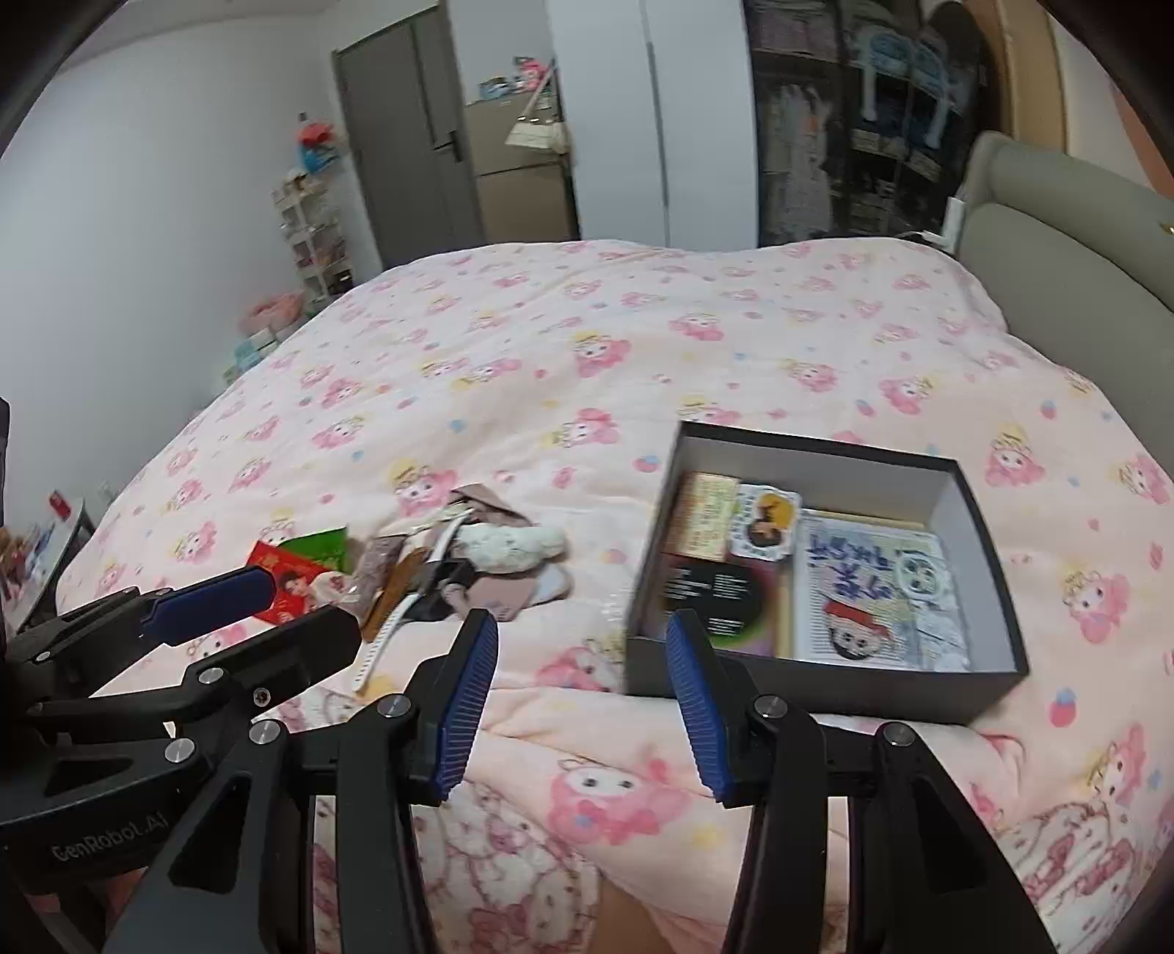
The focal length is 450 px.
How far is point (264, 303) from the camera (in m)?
1.732
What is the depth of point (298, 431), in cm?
63.9
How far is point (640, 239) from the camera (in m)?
1.705
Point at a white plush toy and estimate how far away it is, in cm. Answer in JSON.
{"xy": [495, 548], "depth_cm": 40.5}
